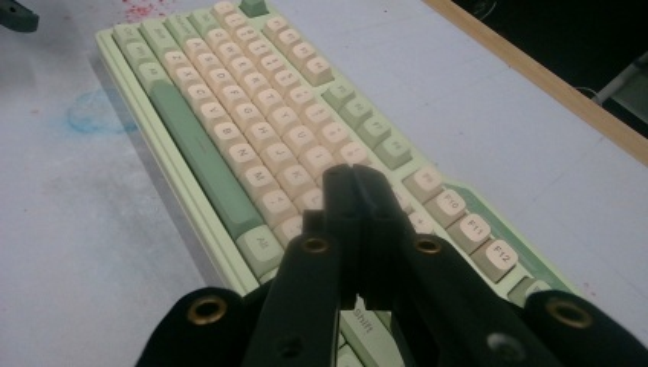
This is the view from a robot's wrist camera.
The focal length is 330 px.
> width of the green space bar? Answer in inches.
about 0.6in
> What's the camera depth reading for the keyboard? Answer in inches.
about 8.2in
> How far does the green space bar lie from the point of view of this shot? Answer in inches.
about 6.9in
